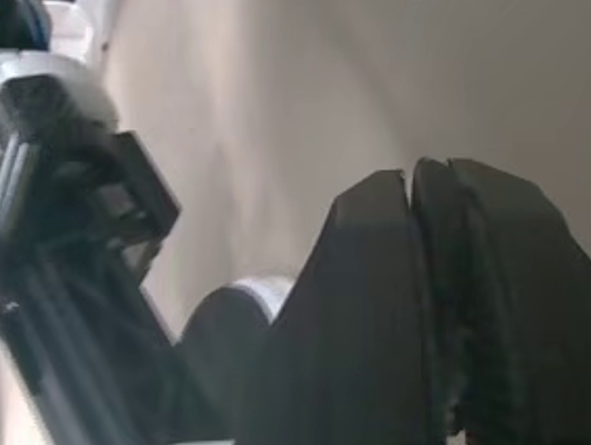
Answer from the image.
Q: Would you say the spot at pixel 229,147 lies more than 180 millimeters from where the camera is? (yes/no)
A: Yes
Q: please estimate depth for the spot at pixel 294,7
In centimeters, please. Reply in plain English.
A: The camera is separated from the spot at pixel 294,7 by 23.5 centimeters.
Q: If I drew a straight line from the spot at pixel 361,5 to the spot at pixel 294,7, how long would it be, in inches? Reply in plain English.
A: The 3D distance between the spot at pixel 361,5 and the spot at pixel 294,7 comes to 1.7 inches.
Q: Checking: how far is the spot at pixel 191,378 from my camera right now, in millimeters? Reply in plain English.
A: The spot at pixel 191,378 has a depth from the camera of 185 millimeters.
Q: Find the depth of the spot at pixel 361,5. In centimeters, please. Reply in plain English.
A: In camera coordinates, the spot at pixel 361,5 has a depth of 19.8 centimeters.
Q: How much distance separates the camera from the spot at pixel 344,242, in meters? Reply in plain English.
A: Seen from the camera, the spot at pixel 344,242 lies at a depth of 0.076 meters.
